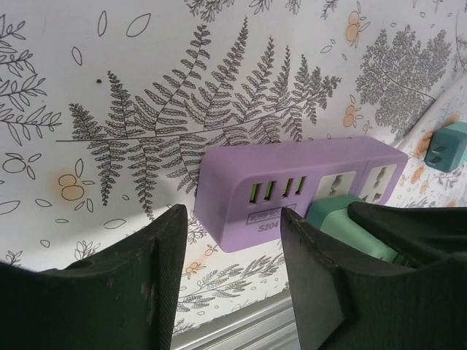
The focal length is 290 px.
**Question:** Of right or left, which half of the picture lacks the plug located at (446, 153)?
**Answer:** Left

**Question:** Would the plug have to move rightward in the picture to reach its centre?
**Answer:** No

